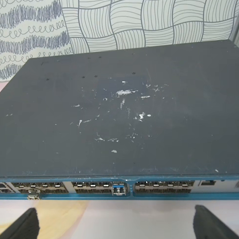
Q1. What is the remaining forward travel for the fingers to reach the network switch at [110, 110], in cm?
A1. approximately 15.3 cm

